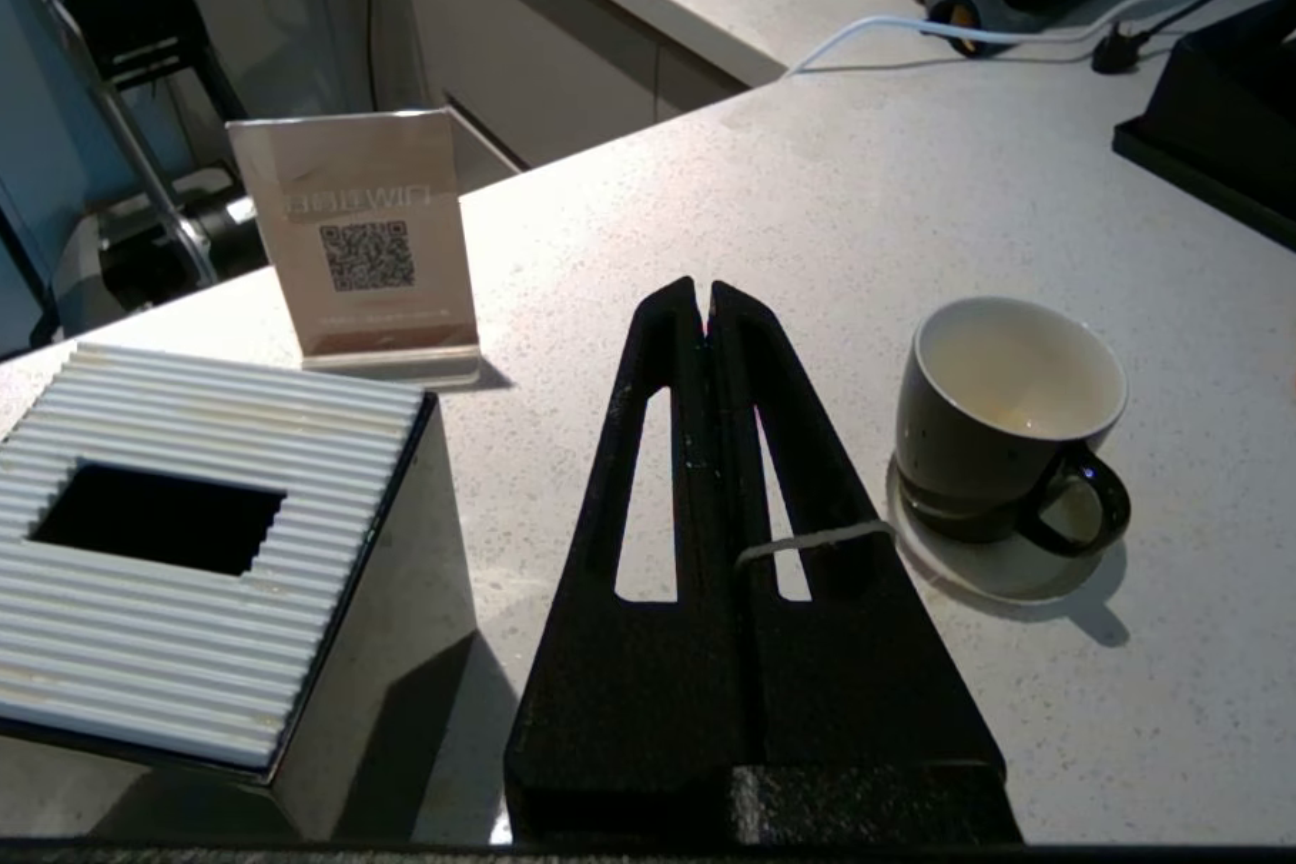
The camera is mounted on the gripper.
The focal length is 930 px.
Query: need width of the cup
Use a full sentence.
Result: Side to side, the width of the cup is about 8.5 cm.
